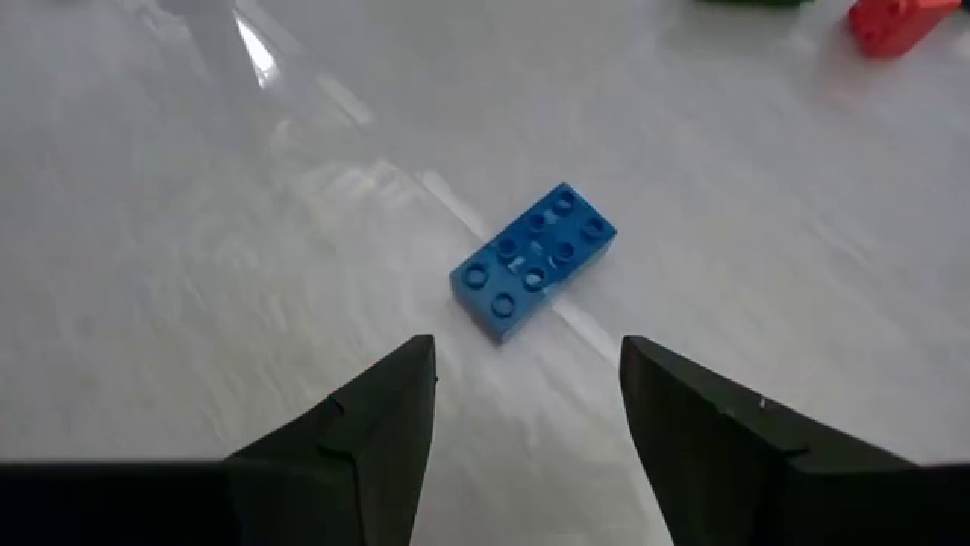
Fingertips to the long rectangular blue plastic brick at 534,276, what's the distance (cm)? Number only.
8.9
